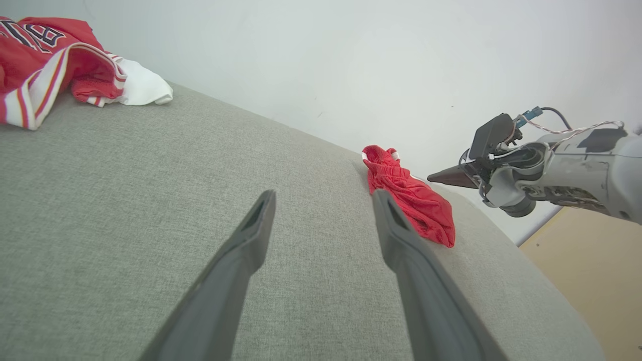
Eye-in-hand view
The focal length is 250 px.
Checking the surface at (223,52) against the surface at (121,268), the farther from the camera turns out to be the surface at (223,52).
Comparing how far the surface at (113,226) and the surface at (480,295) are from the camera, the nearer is the surface at (113,226).
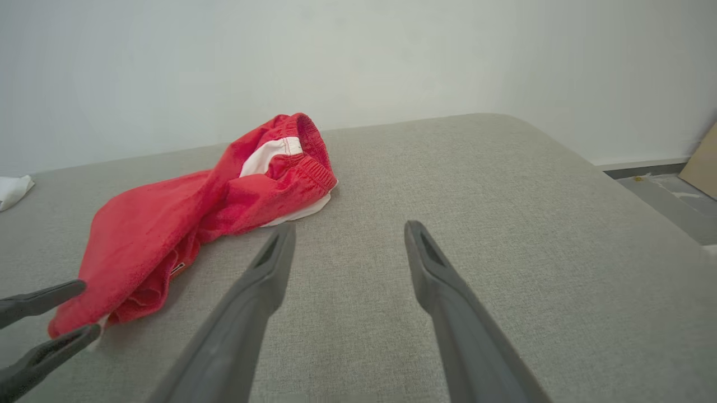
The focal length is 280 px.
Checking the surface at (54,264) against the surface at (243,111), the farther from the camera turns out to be the surface at (243,111).
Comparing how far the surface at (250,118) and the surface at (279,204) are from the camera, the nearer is the surface at (279,204).
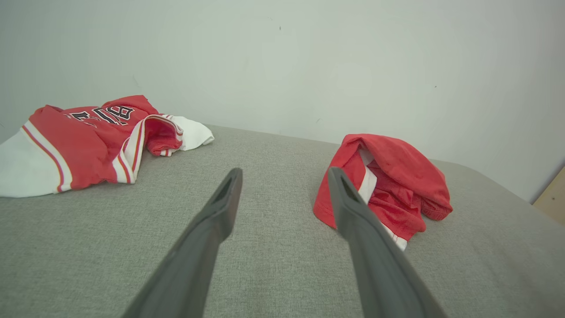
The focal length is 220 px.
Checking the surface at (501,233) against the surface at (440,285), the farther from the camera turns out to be the surface at (501,233).
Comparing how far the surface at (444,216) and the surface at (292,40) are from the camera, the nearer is the surface at (444,216).
